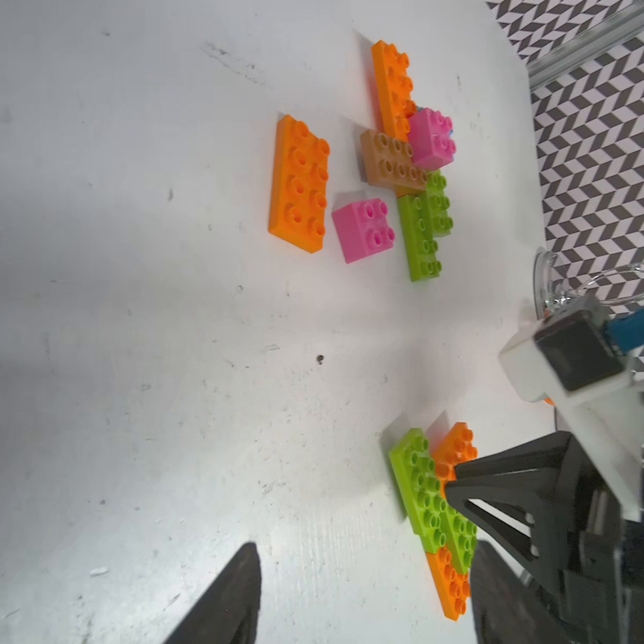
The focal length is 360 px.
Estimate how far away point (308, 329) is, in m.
0.212
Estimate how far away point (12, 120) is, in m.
0.121
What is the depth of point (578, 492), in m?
0.181
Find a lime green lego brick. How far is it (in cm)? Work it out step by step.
Location: (419, 484)
Edge pixels: (404, 436), (439, 548)
Apparent span = √((439 - 404)² + (548 - 436)²) = 117 px
True span ≈ 8.4 cm
Depth = focal length · true span / apparent span = 360 · 8.4 / 117 = 25.8 cm
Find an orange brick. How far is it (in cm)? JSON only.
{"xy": [301, 151], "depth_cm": 20.0}
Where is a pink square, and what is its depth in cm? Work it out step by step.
Location: (365, 233)
Edge pixels: (338, 236), (387, 221)
Apparent span = √((387 - 338)² + (236 - 221)²) = 51 px
True span ≈ 3.5 cm
Depth = focal length · true span / apparent span = 360 · 3.5 / 51 = 24.7 cm
